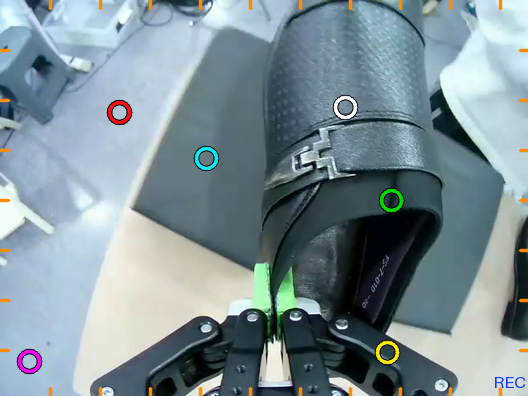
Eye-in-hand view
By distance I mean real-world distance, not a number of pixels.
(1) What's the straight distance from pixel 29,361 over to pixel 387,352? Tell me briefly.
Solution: It's about 1.746 metres.
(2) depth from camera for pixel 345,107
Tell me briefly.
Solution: Its depth is about 0.102 metres.
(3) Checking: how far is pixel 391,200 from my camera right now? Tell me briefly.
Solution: I'd estimate 0.093 metres.
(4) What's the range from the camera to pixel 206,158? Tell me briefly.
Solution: I'd say 0.332 metres.
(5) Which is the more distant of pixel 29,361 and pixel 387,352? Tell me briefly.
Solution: Pixel 29,361, by depth.
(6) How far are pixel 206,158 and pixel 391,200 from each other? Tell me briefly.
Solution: Around 0.266 metres.
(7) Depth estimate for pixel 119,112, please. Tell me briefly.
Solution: Estimated at 1.315 metres.
